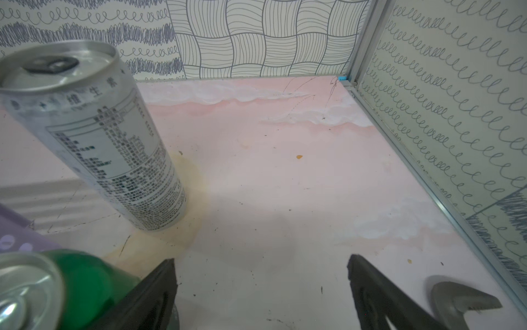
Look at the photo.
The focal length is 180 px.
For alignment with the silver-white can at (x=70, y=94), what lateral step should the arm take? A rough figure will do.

9 cm to the left, more or less.

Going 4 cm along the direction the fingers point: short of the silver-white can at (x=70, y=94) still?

nope

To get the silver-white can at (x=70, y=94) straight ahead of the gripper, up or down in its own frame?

It's up.

